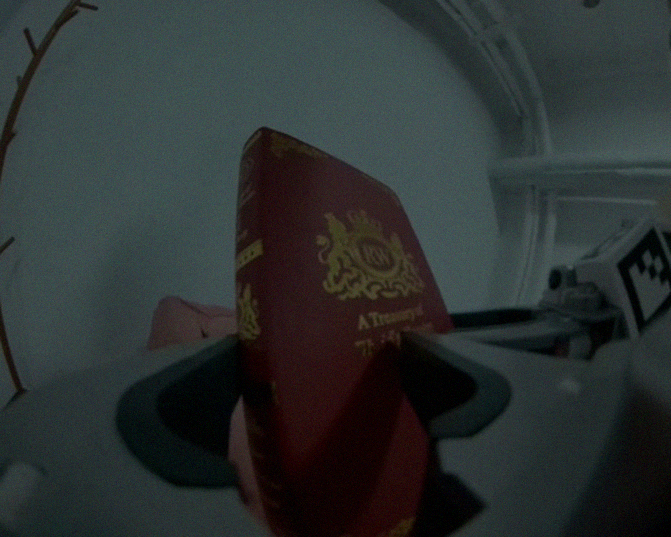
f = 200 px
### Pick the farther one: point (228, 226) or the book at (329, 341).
point (228, 226)

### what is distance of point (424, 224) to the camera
1213 mm

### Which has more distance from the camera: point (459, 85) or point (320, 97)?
point (459, 85)

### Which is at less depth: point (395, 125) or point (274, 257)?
point (274, 257)

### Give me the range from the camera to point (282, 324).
89 mm

